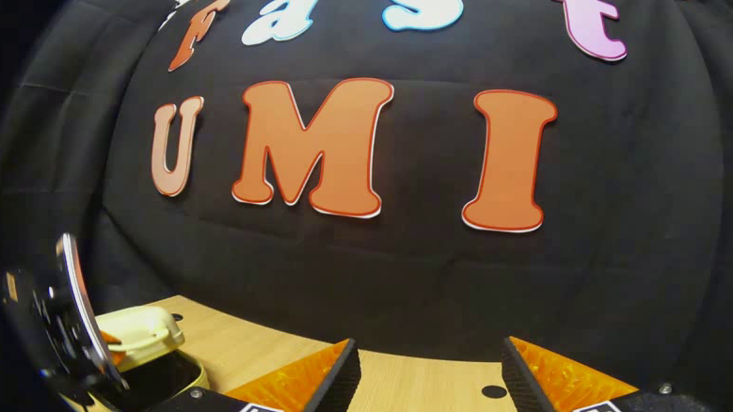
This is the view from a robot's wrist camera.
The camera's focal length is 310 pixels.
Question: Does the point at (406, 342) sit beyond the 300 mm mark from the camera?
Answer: yes

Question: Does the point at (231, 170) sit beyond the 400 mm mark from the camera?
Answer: yes

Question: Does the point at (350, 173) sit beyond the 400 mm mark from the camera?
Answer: yes

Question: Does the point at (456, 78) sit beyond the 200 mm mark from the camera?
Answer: yes

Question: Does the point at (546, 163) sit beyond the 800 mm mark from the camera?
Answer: no

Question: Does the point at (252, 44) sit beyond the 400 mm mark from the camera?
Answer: yes

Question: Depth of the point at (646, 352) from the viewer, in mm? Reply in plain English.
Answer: About 414 mm from the camera.

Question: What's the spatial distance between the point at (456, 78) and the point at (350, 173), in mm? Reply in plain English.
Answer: Roughly 289 mm.

